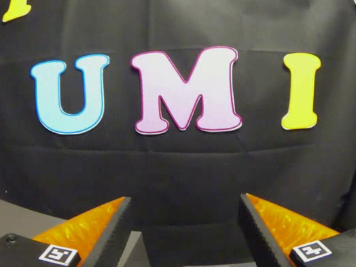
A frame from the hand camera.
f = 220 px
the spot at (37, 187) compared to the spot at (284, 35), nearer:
spot at (284, 35)
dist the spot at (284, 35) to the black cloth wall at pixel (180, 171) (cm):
71.4
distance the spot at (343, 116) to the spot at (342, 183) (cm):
35.6
